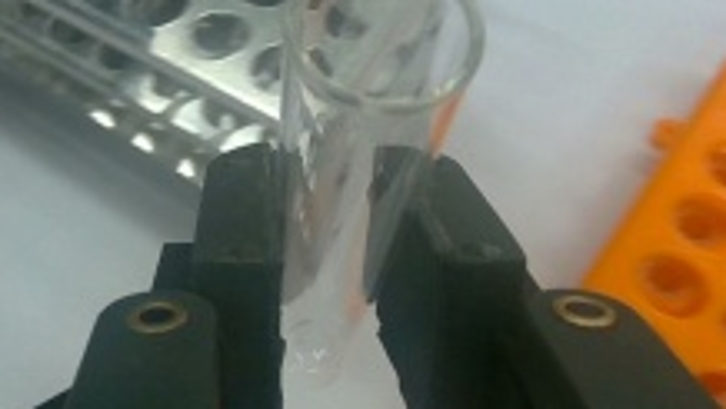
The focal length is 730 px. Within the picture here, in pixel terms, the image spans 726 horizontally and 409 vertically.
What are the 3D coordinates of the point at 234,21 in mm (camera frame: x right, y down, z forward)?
(-37, -52, 203)

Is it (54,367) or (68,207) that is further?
(68,207)

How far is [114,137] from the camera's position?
0.270 meters

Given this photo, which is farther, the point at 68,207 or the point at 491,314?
the point at 68,207

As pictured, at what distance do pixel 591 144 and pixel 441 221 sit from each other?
0.674ft

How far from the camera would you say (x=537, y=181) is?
0.267m

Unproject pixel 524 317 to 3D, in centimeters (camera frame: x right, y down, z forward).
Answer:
(1.6, 1.2, 7.7)

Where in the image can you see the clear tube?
(371, 147)

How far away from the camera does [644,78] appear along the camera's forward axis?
0.295 m

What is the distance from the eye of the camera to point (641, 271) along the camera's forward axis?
192 millimetres

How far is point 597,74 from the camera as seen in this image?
29.5 centimetres

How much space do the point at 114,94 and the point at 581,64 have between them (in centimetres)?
18.0

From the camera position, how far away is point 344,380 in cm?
22.3

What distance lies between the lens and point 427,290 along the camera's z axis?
8.2 cm

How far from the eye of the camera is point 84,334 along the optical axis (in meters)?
0.226

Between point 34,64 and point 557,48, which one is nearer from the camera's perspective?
point 34,64

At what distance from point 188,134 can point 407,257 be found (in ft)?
0.492

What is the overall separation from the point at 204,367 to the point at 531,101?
24.2 cm
